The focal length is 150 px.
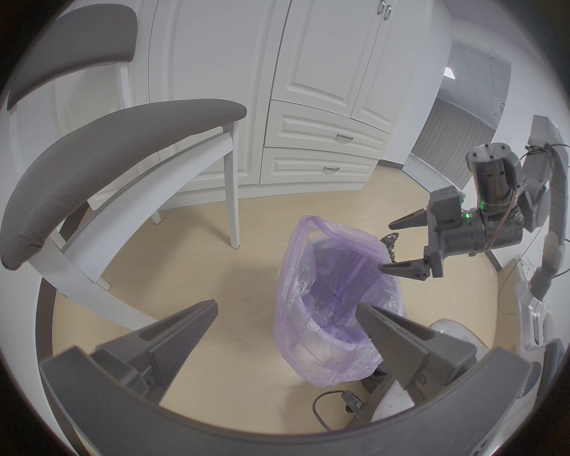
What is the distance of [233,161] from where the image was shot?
31.5 centimetres

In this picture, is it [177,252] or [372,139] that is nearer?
[177,252]

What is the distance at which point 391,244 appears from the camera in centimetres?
50.2

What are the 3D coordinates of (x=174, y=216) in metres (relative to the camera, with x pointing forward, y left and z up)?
(0.580, 0.480, 0.052)

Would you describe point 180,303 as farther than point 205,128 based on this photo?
Yes

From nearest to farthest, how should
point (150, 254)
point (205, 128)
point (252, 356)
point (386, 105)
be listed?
point (205, 128) → point (252, 356) → point (150, 254) → point (386, 105)

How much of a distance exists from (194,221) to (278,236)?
0.358m

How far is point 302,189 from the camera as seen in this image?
0.853m

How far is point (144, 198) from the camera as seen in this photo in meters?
0.119

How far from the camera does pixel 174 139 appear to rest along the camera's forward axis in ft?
0.372

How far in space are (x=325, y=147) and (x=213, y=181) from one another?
0.540 m

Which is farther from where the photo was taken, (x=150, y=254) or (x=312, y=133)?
(x=312, y=133)

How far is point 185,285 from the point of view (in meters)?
0.409

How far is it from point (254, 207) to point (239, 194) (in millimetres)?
104

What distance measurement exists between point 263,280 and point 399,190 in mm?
1567

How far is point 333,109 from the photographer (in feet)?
1.764

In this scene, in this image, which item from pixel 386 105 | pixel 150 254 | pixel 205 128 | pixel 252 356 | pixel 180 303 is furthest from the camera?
pixel 386 105

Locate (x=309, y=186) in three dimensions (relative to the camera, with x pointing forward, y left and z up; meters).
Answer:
(0.852, -0.140, 0.240)

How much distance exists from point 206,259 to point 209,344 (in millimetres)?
269

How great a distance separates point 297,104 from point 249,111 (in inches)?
7.17

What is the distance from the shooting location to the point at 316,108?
20.41 inches

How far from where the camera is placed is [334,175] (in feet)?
2.791

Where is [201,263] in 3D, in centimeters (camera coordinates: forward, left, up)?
(47.2, 28.1, -11.7)
